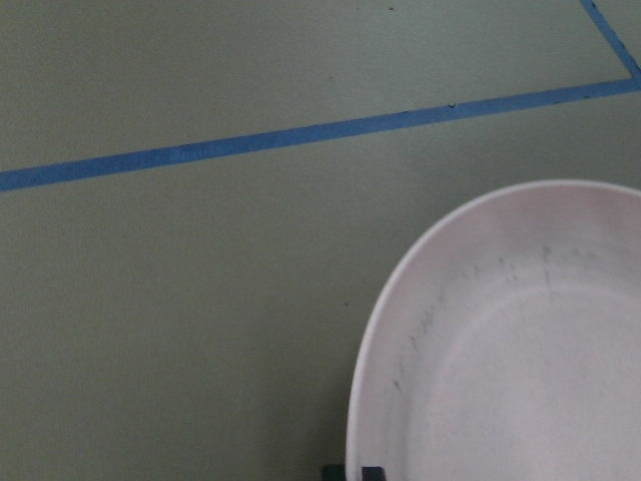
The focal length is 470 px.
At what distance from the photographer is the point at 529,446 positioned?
185 millimetres

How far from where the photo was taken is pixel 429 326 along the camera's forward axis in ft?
0.638

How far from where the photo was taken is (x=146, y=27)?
0.249 metres

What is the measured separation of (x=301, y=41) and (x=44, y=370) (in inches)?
8.06

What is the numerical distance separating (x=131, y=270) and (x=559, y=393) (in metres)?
0.186

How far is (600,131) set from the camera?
26.6cm

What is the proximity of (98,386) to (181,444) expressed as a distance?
0.038 meters

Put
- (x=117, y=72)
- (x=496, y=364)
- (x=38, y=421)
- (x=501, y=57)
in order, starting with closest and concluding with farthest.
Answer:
(x=38, y=421), (x=496, y=364), (x=117, y=72), (x=501, y=57)

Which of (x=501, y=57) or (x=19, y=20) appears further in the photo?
(x=501, y=57)

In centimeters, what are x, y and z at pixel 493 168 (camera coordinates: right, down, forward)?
(9.0, -3.9, 24.4)

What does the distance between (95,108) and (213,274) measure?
10.3 cm

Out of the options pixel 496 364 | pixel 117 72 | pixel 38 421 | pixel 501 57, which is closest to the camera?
pixel 38 421

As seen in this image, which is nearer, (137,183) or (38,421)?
(38,421)

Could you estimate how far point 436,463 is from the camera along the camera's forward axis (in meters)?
0.178

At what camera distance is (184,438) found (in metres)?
0.171

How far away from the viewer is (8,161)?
206 millimetres

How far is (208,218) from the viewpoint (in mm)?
208

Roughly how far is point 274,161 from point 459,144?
0.324ft

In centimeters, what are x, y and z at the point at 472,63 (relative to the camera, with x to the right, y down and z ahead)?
(8.9, -10.6, 27.3)

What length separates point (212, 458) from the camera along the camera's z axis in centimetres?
17.0

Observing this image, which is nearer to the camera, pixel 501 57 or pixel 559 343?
pixel 559 343

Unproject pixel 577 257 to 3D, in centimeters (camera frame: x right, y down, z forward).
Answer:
(11.9, 0.6, 21.6)

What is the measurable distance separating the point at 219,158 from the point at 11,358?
0.386 ft
